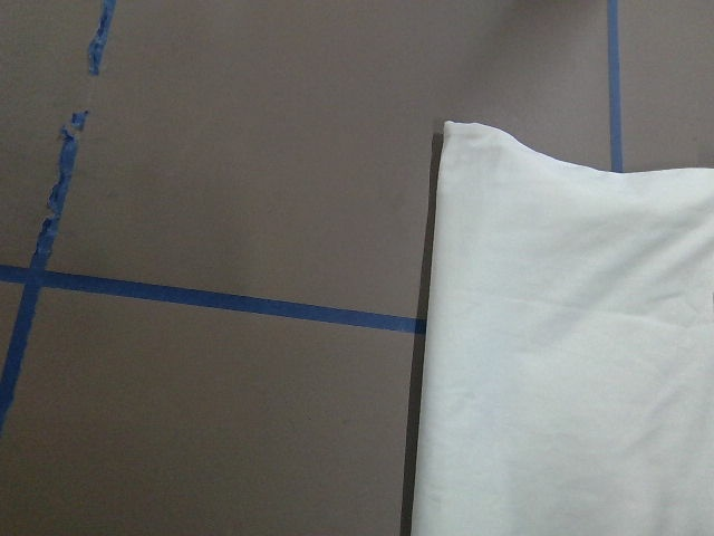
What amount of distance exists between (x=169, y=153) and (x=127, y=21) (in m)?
0.10

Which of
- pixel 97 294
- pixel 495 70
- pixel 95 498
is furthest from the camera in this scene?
pixel 495 70

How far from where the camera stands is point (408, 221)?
1.208ft

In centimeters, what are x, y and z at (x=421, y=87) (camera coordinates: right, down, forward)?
(4.8, -13.9, 39.5)

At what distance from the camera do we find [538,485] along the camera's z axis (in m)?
0.34

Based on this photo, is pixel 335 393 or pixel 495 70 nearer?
pixel 335 393

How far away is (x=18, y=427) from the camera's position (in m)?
0.30

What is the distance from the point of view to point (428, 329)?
352mm

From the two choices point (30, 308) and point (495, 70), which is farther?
point (495, 70)

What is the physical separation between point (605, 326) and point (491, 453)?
12.6 cm

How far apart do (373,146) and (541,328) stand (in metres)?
0.18

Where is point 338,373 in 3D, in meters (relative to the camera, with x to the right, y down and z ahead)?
(-0.012, 0.066, 0.336)

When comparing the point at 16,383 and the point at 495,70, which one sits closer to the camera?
the point at 16,383

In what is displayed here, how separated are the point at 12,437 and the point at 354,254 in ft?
0.76

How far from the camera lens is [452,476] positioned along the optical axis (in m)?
0.33

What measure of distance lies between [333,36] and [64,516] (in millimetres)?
362

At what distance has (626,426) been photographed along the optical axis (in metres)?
0.36

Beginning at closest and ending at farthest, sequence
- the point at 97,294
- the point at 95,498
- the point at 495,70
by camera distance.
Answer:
the point at 95,498, the point at 97,294, the point at 495,70

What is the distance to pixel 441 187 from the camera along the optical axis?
37.9 cm

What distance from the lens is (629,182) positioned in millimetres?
410

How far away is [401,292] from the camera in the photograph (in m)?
0.36

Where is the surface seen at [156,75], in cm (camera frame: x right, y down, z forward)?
(-13.9, -13.6, 36.0)

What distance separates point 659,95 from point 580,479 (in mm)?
318
